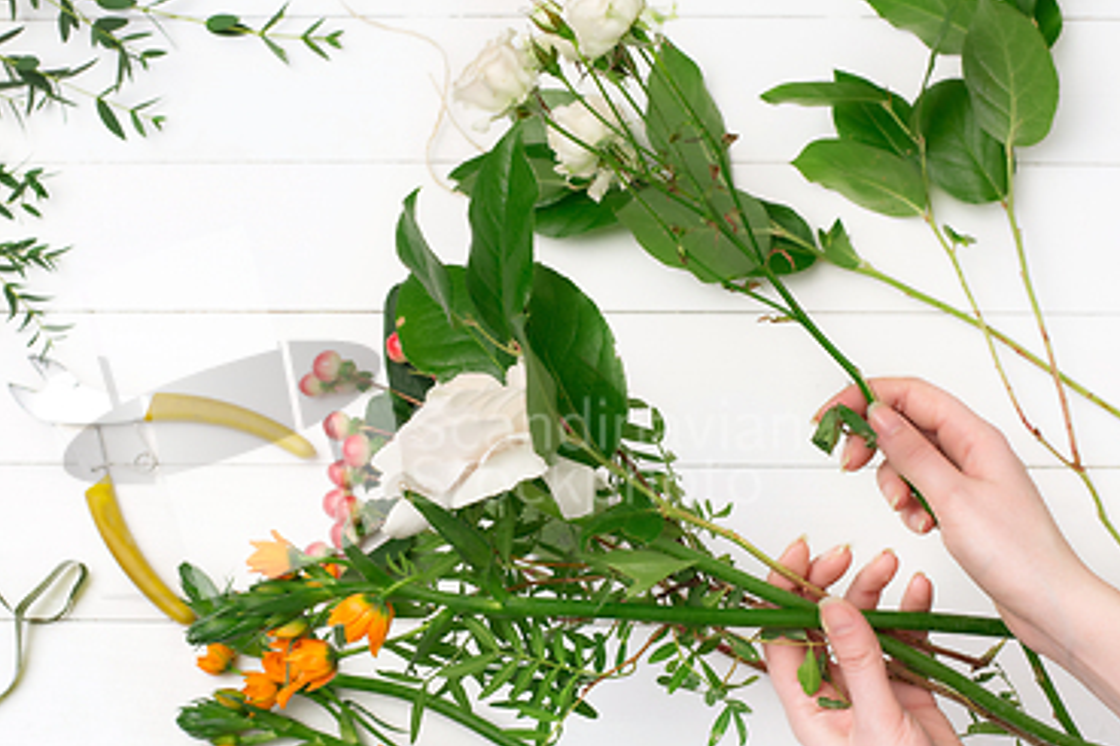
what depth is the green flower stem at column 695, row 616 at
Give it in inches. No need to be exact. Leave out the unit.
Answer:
24
